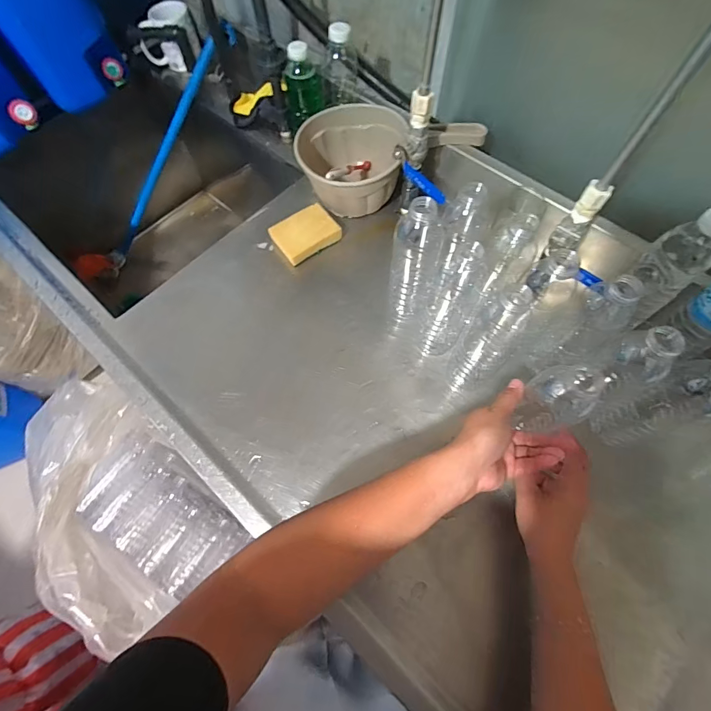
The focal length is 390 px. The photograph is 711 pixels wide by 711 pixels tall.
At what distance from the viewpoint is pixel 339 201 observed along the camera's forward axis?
2.101ft

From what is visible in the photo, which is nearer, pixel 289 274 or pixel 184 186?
pixel 289 274

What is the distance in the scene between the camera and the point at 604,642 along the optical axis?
0.45 meters

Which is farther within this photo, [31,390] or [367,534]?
[31,390]

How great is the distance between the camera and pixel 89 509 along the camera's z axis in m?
0.86

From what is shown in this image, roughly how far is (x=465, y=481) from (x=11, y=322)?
1270 millimetres

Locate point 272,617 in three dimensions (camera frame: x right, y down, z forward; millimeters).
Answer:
(-64, 200, 297)

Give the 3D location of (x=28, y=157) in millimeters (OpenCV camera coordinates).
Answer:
(-751, -456, 883)

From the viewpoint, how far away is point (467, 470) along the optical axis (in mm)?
351

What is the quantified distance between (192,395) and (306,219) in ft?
1.09

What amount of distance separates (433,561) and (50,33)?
109.3 centimetres

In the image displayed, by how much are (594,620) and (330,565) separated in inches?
14.20

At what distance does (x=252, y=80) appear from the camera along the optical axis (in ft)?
2.70

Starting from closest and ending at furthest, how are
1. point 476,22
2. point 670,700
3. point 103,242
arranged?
point 670,700, point 476,22, point 103,242

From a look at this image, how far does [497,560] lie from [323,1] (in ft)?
3.33

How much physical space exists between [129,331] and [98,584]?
436 mm

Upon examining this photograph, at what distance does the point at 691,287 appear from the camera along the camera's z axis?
1.580 feet

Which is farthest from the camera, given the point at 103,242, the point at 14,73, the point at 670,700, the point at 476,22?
the point at 103,242

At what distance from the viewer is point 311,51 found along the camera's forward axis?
845mm

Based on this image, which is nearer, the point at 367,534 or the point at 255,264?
the point at 367,534

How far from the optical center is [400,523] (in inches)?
13.27

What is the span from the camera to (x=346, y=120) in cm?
64.9

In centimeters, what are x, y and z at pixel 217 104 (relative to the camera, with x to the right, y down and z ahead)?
(-34.4, -62.5, 95.6)
